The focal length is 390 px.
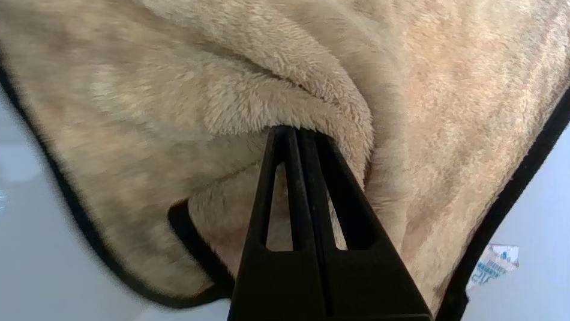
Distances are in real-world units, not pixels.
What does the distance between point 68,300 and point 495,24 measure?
0.675 ft

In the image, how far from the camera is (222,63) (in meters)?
0.128

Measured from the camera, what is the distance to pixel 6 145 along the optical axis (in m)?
0.131

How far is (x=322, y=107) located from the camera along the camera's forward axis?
0.126 meters

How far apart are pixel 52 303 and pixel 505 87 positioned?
0.206 metres

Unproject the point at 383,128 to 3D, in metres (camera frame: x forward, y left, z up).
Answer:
(0.142, -0.036, 0.012)

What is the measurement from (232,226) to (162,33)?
7.2cm

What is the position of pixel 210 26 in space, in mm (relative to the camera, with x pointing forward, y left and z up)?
(124, 24, 44)

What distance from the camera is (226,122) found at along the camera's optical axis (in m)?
0.127

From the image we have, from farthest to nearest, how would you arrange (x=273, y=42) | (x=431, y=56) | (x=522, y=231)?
(x=522, y=231)
(x=431, y=56)
(x=273, y=42)

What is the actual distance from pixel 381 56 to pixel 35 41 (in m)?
0.117

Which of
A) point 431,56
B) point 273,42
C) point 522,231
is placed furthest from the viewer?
point 522,231

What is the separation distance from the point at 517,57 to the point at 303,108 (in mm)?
102

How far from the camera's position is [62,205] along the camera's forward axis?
142mm

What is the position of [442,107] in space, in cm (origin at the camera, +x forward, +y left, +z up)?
(15.8, -6.4, 2.2)

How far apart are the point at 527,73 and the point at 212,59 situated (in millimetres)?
132

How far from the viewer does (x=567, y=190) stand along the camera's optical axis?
200 mm

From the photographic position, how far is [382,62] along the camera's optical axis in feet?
0.452

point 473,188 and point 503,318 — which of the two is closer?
point 473,188

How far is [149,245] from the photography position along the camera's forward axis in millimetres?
148

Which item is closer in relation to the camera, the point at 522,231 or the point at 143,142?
the point at 143,142

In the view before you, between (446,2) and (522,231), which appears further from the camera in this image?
(522,231)

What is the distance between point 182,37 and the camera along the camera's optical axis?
127 mm
